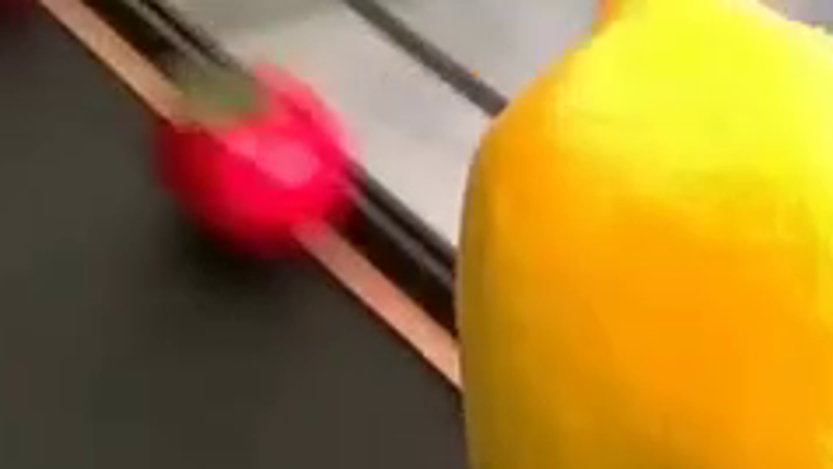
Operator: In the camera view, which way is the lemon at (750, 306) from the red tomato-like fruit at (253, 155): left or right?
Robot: right
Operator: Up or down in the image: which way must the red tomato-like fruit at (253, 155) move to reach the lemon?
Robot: down
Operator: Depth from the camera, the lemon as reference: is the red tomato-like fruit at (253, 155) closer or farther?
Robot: farther
